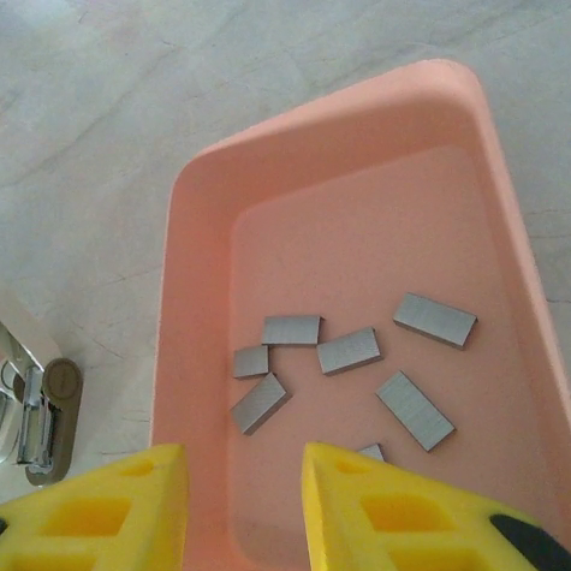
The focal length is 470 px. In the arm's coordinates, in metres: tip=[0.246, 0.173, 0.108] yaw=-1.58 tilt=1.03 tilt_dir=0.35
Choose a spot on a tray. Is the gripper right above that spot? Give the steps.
Tray: pixel (367, 197)
Where the gripper would land: (377, 494)
Error right in the image ≈ 0.014 m, ignoring height (the point only appears left of the landing spot because of the viewpoint)
Error up in the image ≈ 0.121 m
Image right, in the arm's axes = (cos(yaw), sin(yaw)) = (cos(-1.58), sin(-1.58)) = (-0.009, -1.000)
Image up, in the arm's axes = (-sin(yaw), cos(yaw)) = (1.000, -0.009)
Move = error right × image right + error up × image up = 0.014 × (-0.009, -1.000) + 0.121 × (1.000, -0.009) = (0.121, -0.015) m
Goal = tip + move = (0.246, 0.173) + (0.121, -0.015) = (0.367, 0.158) m
Length of the move = √(0.121² + (-0.015)²) = 0.122 m
Lined up (within 0.02 m)? 0.122 ≥ 0.02, so no
